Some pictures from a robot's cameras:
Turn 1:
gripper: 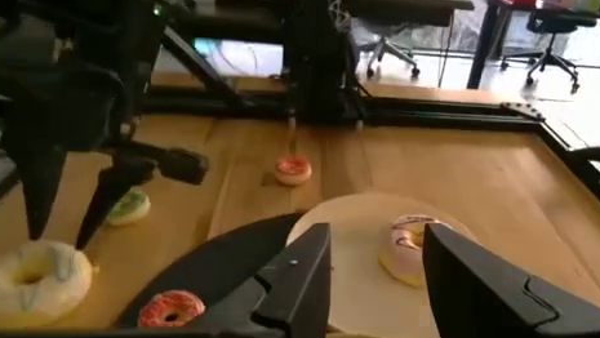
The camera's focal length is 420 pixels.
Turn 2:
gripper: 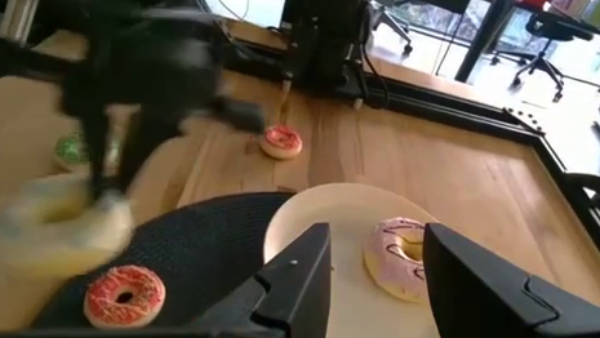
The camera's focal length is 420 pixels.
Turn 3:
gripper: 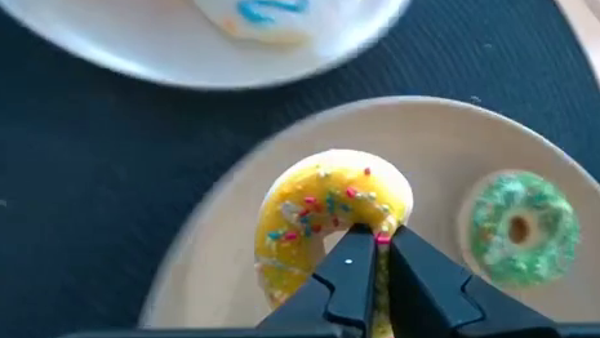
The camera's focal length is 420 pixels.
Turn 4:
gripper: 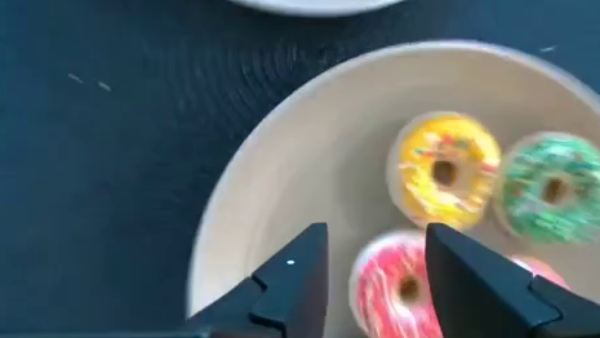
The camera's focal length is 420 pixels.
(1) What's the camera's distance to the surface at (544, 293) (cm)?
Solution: 6.3
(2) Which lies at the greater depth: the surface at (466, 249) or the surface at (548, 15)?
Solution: surface at (548, 15)
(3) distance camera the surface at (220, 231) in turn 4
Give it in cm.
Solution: 17.9
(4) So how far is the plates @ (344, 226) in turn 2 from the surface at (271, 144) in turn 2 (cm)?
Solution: 13.2
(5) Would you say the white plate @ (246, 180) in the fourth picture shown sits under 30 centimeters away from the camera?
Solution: yes
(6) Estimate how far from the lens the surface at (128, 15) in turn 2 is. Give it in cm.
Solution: 24.8
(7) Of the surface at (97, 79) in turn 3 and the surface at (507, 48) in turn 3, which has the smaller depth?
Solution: surface at (97, 79) in turn 3
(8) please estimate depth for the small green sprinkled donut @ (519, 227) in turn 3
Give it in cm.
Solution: 16.6
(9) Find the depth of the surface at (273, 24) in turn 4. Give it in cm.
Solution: 19.0
